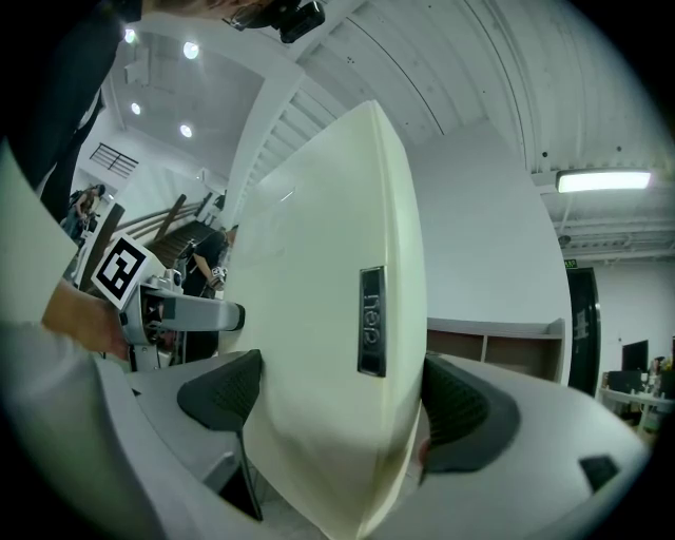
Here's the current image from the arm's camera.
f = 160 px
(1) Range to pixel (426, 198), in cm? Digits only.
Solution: 96.9
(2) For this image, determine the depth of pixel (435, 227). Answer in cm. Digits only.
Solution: 84.2
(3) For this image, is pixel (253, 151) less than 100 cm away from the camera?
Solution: No
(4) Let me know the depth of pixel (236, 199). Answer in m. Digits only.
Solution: 2.619
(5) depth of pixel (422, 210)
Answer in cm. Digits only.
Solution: 96.5
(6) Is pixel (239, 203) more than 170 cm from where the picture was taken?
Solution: Yes
